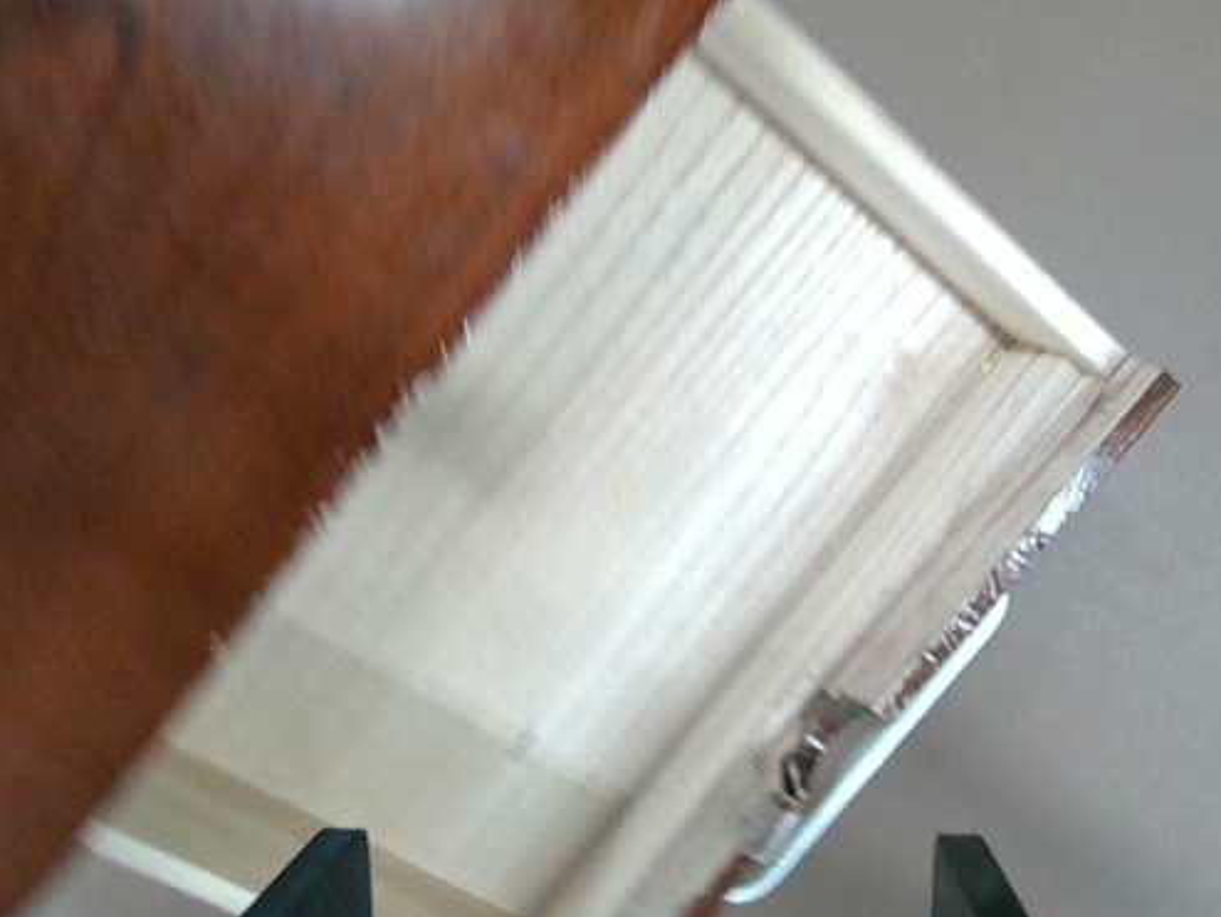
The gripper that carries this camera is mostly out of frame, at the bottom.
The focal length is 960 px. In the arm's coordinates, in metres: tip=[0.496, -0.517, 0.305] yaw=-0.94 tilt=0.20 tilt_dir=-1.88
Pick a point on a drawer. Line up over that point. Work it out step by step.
Drawer: at (656, 559)
Where the gripper would land: (621, 563)
Error right in the picture ≈ 0.013 m
Error up in the picture ≈ 0.001 m
Picture right, in the arm's axes = (cos(yaw), sin(yaw)) = (cos(-0.94), sin(-0.94)) = (0.590, -0.808)
Picture up, in the arm's axes = (-sin(yaw), cos(yaw)) = (0.808, 0.590)
Move = error right * picture right + error up * picture up = 0.013 * (0.590, -0.808) + 0.001 * (0.808, 0.590) = (0.008, -0.010) m
Target = tip + move = (0.496, -0.517) + (0.008, -0.010) = (0.504, -0.527) m
Length of the move = sqrt(0.008^2 + (-0.010)^2) = 0.013 m
Lined up already (within 0.02 m)? 0.013 < 0.02, so yes
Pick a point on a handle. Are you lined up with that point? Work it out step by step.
Handle: at (876, 747)
Where the gripper would land: (621, 563)
Error right in the picture ≈ 0.087 m
Error up in the picture ≈ -0.061 m
Picture right, in the arm's axes = (cos(yaw), sin(yaw)) = (cos(-0.94), sin(-0.94)) = (0.590, -0.808)
Picture up, in the arm's axes = (-sin(yaw), cos(yaw)) = (0.808, 0.590)
Move = error right * picture right + error up * picture up = 0.087 * (0.590, -0.808) + (-0.061) * (0.808, 0.590) = (0.002, -0.106) m
Target = tip + move = (0.496, -0.517) + (0.002, -0.106) = (0.498, -0.623) m
Length of the move = sqrt(0.002^2 + (-0.106)^2) = 0.106 m
Lined up (within 0.02 m)? 0.106 >= 0.02, so no
